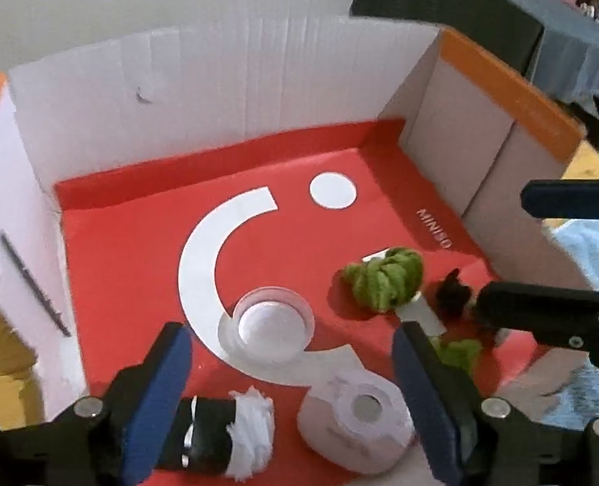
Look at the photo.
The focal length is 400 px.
Between the black-and-white roll near (219, 434) and the red-floored cardboard box near (224, 86), the one that lies farther from the camera is the red-floored cardboard box.
Out of the white round gadget near (359, 416) and pixel (450, 9), closest to the camera is the white round gadget near (359, 416).
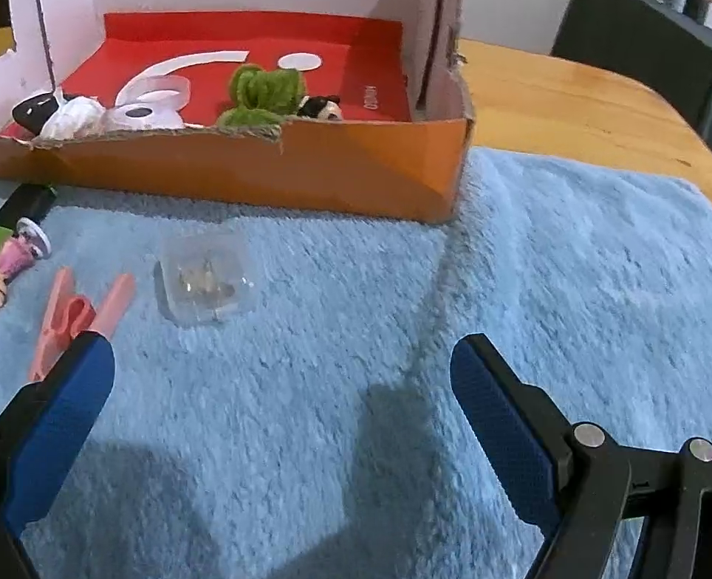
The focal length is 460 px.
Between the orange box near (252, 174) and the pink clip near (77, 314), the one that lies farther from the camera is the orange box.
Out of pixel (336, 492) and the blue towel near (541, 296), closest to the camera is pixel (336, 492).
